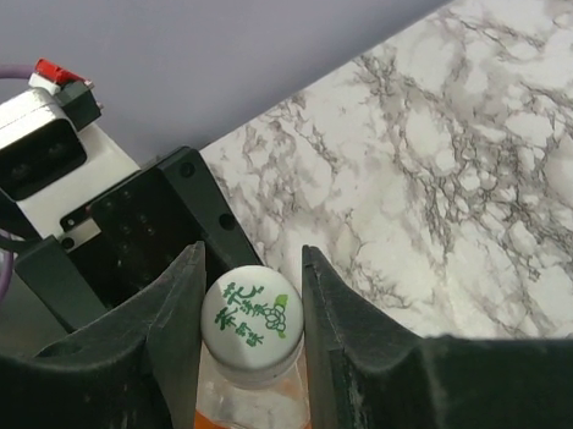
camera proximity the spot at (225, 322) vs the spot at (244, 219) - the spot at (225, 322)
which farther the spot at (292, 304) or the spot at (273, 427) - the spot at (273, 427)
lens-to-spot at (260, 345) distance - 12.4 centimetres
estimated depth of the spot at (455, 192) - 57.3 centimetres
